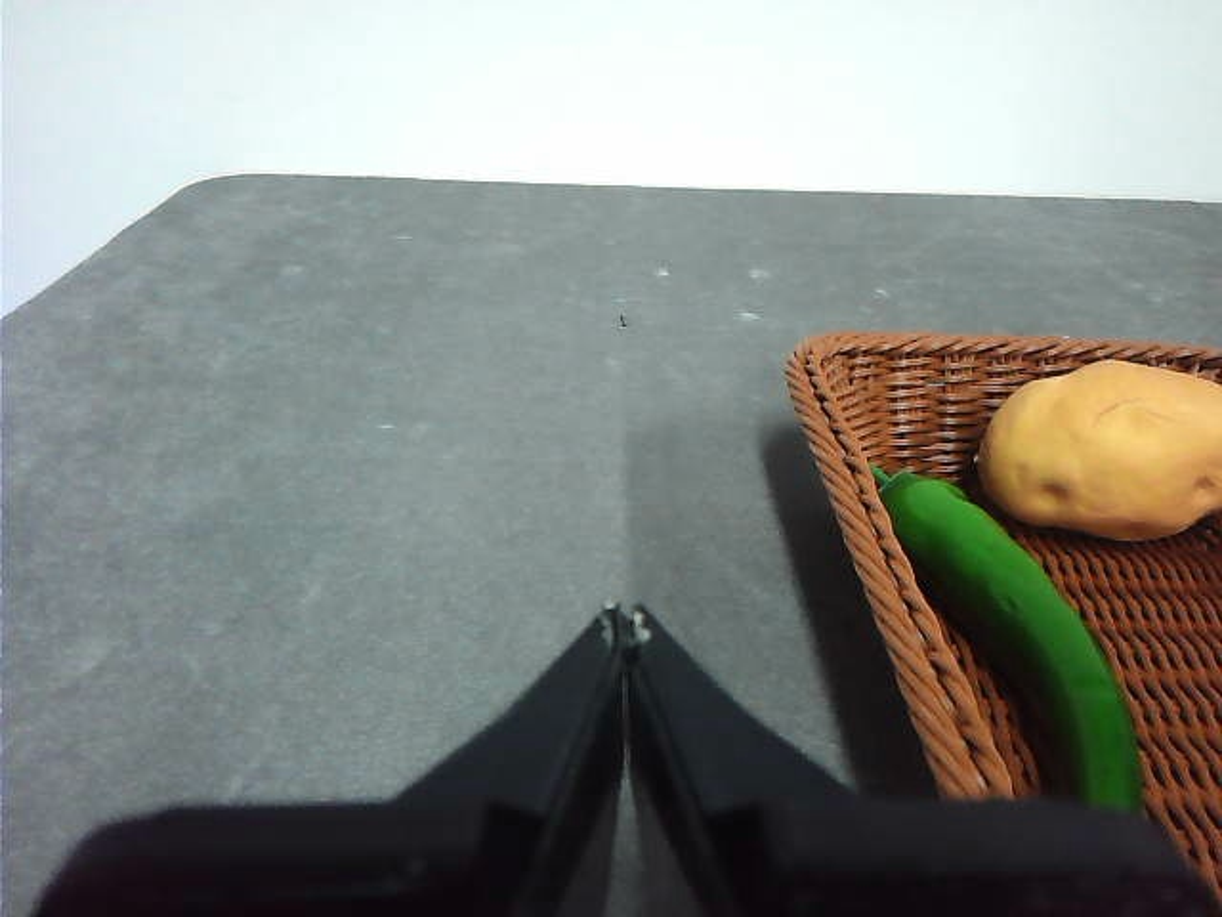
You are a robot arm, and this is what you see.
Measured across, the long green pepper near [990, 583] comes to 3 centimetres.
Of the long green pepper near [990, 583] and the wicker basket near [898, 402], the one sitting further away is the wicker basket.
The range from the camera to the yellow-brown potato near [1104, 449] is 30 centimetres.
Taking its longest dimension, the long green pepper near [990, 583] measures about 13 centimetres.
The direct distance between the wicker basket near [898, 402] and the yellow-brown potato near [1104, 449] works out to 8 centimetres.
